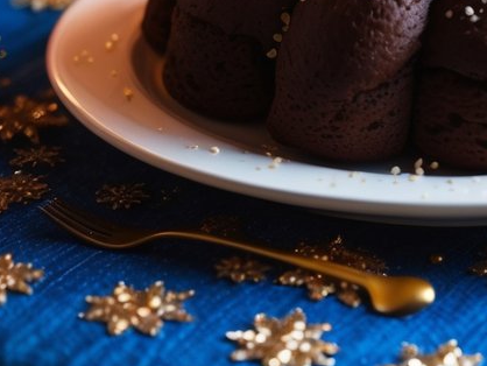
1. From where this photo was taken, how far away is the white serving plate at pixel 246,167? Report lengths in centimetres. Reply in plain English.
Looks like 97.3 centimetres.
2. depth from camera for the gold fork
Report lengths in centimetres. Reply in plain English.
Estimated at 97.1 centimetres.
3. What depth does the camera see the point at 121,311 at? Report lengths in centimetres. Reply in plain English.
That's 93.7 centimetres.
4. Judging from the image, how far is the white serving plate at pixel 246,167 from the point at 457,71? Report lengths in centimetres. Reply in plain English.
My estimate is 8.7 centimetres.
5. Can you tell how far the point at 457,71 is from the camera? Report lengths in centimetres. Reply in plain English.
Depth: 97.8 centimetres.
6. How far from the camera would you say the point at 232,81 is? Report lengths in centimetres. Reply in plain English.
101.2 centimetres or so.
